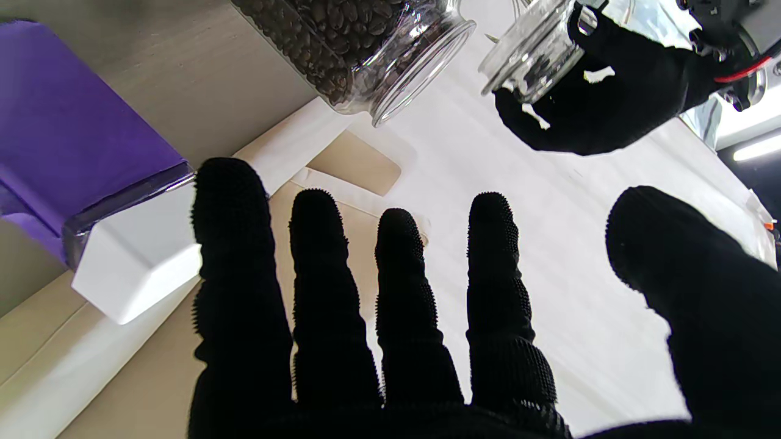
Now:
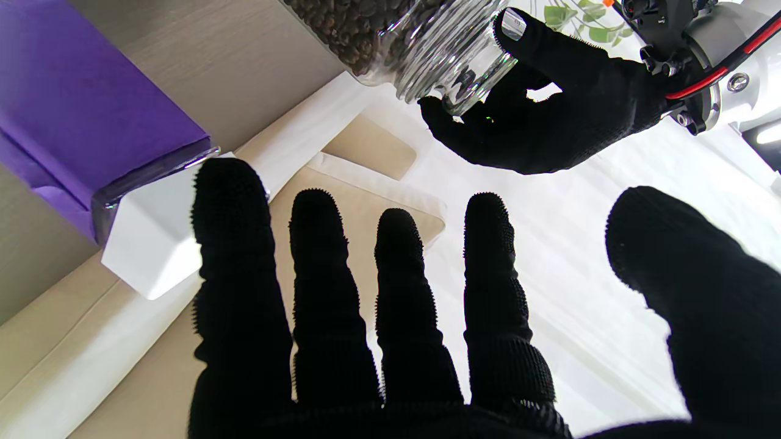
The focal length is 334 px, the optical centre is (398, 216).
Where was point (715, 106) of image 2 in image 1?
moved
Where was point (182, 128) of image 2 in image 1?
[158, 154]
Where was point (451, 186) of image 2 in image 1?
[434, 202]
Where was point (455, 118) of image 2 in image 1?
moved
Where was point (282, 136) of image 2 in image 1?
[266, 152]
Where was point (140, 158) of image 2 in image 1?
[114, 185]
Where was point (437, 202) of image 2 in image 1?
[419, 218]
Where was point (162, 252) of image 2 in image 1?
[133, 278]
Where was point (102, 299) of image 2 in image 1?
[74, 315]
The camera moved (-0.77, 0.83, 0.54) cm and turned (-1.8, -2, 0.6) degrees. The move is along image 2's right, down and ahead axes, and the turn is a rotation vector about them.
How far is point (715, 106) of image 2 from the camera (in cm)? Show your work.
In image 1: it moved, so can't triangulate
Depth: about 20.5 cm
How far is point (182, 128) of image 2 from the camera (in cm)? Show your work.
In image 1: (158, 154)
Lens distortion: small
With the camera's turn undone = (158, 154) rotated by (1.8, 2, -0.6) degrees = (173, 147)
Parallax in y = 147 - 128 = 19 px
Pixels from centre = 147 - 216 = -69 px
Depth = (focal length * move down - pixels from centre * move ahead) / parallax = (334 * 0.83 - (-69) * 0.54) / 19 = (277.22 - (-37.26)) / 19 = 314.48 / 19 = 16.6 cm
